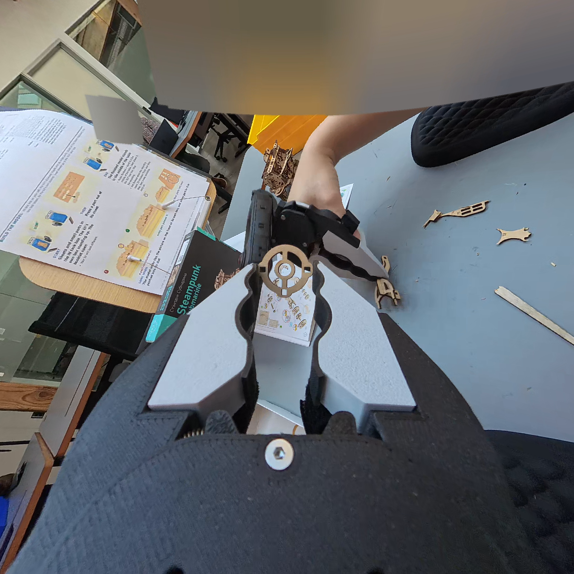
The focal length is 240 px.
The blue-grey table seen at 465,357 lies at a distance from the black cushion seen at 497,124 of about 27.9 centimeters.
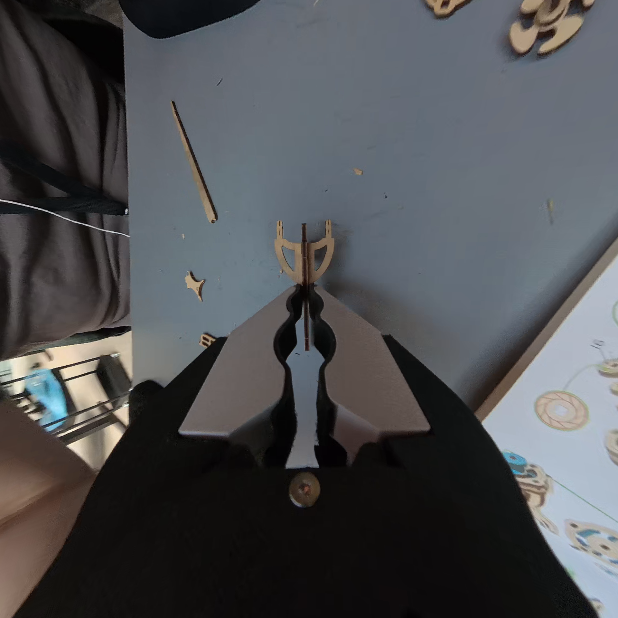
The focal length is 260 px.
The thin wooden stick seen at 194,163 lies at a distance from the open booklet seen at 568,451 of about 26.9 centimeters.
